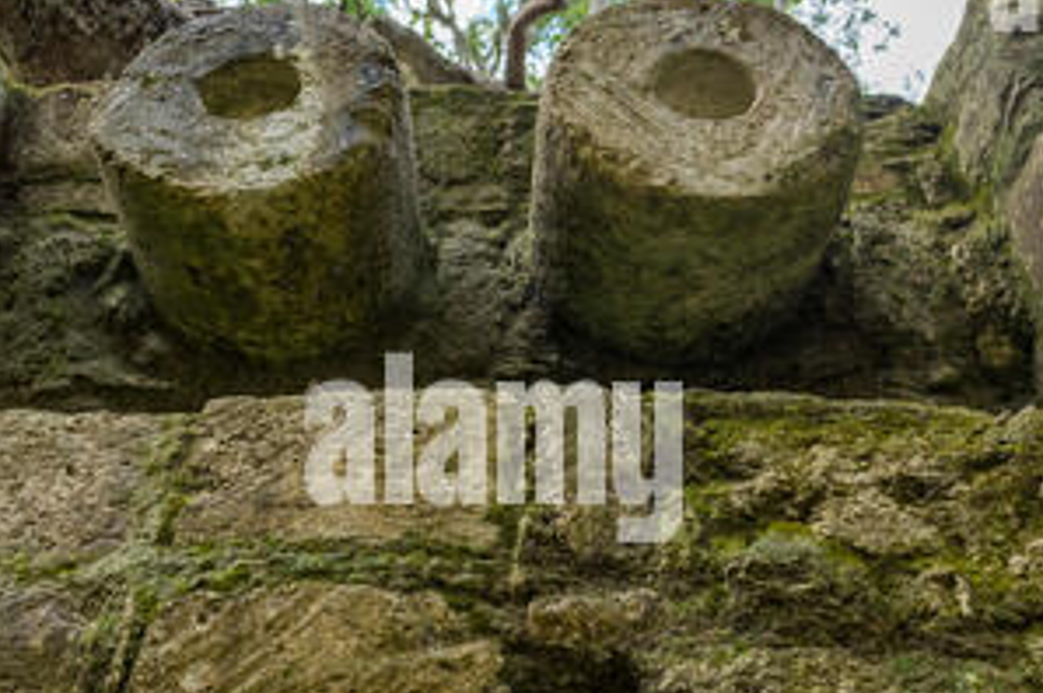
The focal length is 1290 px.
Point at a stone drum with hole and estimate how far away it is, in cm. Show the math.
Pixel: (691, 173)
Edges: (624, 351), (750, 5)
Size in pixels = √((750 - 624)² + (351 - 5)²) = 368 px
Real size ≈ 46.1 cm
Distance from the camera = focal length × real size / size in pixels = 1290 × 46.1 / 368 = 161.6 cm
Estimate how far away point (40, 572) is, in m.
1.265
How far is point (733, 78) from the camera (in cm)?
170.2
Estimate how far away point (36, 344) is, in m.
1.768
